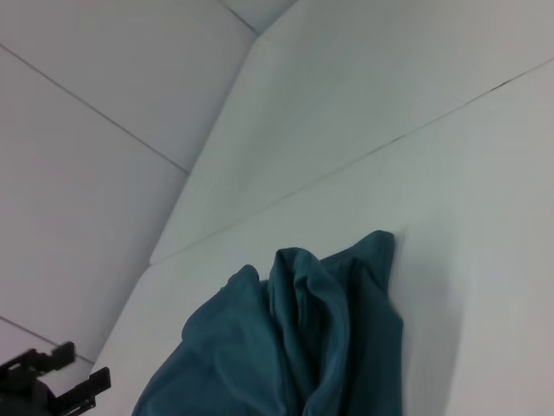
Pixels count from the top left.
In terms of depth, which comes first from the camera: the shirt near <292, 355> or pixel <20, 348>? The shirt near <292, 355> is in front.
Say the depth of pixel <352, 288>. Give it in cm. I'd say 42.4 cm.
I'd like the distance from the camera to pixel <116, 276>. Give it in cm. Roughly 100.2 cm from the viewpoint.
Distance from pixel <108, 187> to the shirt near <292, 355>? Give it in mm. Estimated: 736 mm.
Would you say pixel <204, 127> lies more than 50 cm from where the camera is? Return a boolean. True
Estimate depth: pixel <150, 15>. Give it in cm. 113.6 cm from the camera.
